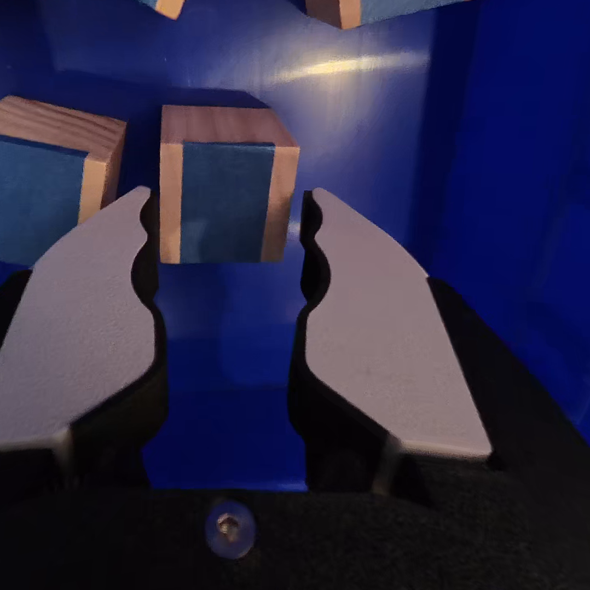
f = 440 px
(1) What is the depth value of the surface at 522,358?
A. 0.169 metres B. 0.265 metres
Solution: A
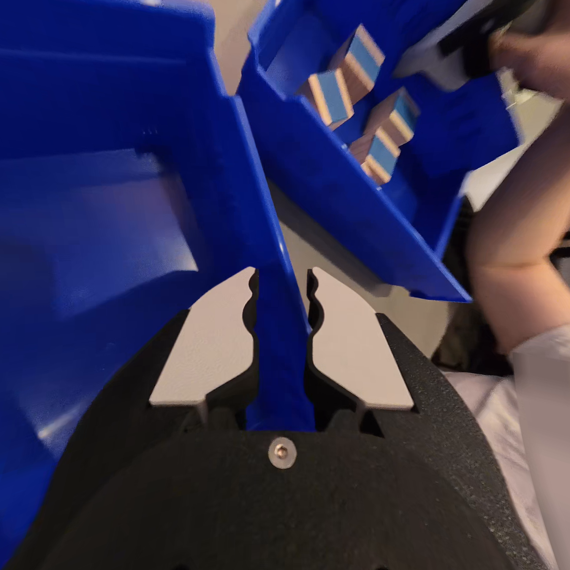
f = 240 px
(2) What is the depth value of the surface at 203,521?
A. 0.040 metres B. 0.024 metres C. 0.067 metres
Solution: A
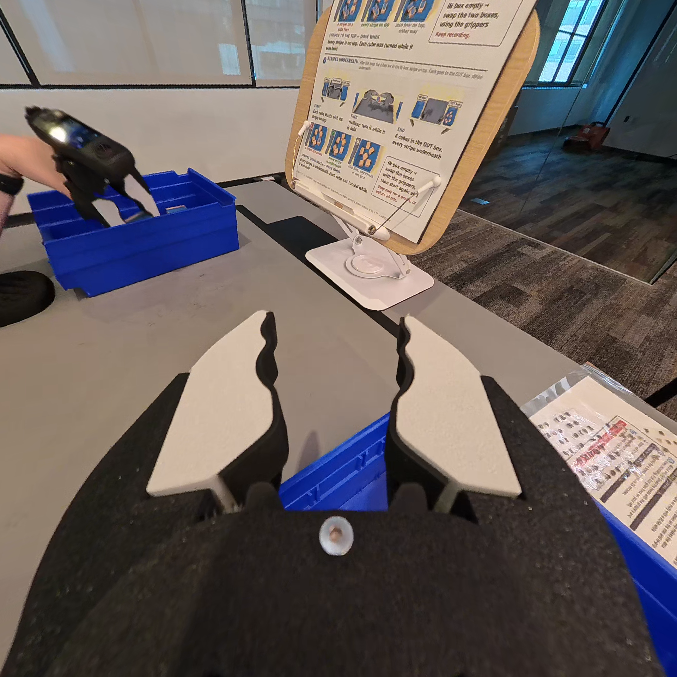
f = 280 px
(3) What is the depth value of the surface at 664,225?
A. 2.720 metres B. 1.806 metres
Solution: A
